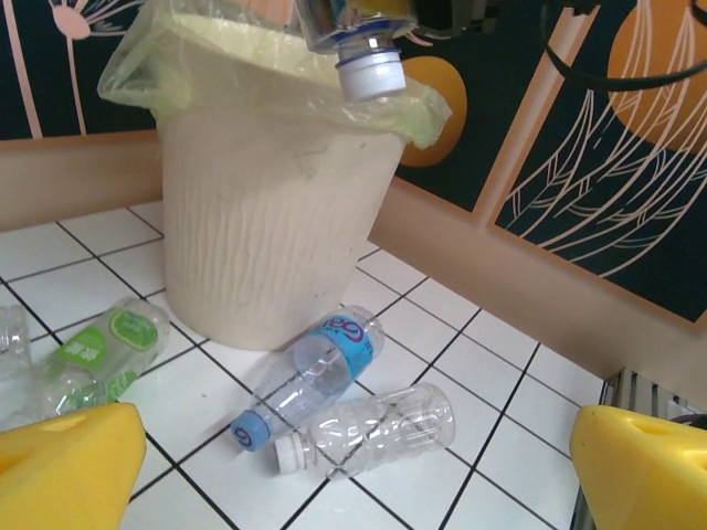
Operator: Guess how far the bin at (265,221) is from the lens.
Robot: Approximately 392 millimeters
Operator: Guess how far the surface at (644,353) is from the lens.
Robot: Approximately 651 millimeters
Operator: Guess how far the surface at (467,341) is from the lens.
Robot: Approximately 614 millimeters
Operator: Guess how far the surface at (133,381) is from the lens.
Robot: Approximately 402 millimeters
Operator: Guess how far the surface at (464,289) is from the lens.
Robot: Approximately 780 millimeters
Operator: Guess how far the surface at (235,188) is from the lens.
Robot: Approximately 378 millimeters
